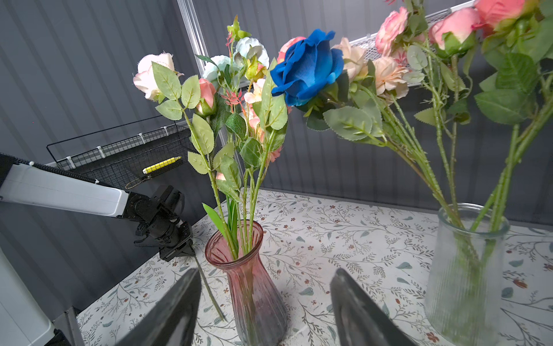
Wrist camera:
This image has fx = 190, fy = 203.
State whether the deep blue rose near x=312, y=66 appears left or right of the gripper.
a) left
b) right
b) right
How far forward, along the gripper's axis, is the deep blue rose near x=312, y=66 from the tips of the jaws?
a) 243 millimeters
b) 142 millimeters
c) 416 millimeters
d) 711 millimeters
b) 142 millimeters
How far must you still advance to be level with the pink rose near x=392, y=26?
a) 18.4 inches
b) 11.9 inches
b) 11.9 inches
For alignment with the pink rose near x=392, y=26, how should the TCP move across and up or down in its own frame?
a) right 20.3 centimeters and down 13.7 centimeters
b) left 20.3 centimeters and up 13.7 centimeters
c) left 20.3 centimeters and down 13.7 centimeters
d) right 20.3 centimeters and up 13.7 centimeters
d) right 20.3 centimeters and up 13.7 centimeters
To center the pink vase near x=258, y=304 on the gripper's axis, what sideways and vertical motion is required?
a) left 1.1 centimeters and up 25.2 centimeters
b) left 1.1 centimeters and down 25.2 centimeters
b) left 1.1 centimeters and down 25.2 centimeters
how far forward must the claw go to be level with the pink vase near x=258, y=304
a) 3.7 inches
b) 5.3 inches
b) 5.3 inches
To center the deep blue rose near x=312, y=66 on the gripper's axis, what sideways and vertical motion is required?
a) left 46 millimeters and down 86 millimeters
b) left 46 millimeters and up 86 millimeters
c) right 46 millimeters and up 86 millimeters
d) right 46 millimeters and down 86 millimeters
c) right 46 millimeters and up 86 millimeters
